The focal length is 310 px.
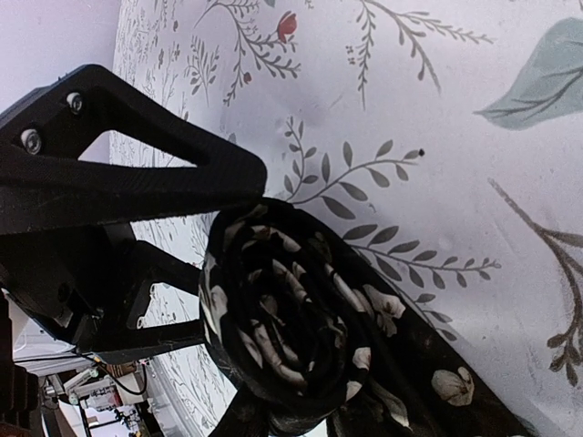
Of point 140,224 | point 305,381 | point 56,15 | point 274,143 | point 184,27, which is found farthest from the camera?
point 56,15

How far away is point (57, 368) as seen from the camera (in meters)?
0.595

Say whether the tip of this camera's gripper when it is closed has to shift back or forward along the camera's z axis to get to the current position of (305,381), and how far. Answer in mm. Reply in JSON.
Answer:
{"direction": "back", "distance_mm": 29}

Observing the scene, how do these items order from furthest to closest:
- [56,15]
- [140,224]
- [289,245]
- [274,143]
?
1. [56,15]
2. [140,224]
3. [274,143]
4. [289,245]

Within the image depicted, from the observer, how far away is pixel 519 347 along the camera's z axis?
52 mm

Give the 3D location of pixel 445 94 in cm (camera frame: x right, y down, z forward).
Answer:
(3.5, -2.8, 6.1)

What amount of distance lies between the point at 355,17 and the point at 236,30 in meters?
0.073

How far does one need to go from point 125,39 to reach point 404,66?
0.482 meters

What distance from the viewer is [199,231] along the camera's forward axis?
183 millimetres

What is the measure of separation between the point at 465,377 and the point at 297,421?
0.137 feet

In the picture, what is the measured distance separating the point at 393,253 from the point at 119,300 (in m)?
0.123

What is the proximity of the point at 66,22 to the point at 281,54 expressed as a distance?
0.664 meters

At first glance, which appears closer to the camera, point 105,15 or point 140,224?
point 140,224

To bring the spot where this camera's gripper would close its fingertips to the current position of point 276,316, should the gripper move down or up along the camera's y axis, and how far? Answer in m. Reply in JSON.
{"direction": "up", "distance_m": 0.026}

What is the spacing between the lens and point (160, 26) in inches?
8.76

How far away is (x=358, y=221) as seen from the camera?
8.6 centimetres

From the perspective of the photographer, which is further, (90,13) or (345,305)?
(90,13)

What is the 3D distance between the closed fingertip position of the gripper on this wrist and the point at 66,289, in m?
0.093

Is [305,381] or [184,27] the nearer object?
[305,381]

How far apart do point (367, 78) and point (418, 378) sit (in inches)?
3.11

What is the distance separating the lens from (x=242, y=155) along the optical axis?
0.082 m

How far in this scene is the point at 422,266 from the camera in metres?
0.072

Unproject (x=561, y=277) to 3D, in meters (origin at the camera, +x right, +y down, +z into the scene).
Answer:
(0.053, 0.012, 0.045)

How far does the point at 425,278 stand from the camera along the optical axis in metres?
0.071

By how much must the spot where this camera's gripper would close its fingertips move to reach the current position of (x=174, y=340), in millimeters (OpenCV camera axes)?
(-52, 1, 26)

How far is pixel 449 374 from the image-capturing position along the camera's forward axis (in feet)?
0.204

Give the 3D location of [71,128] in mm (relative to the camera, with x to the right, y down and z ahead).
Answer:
(-68, -27, 76)
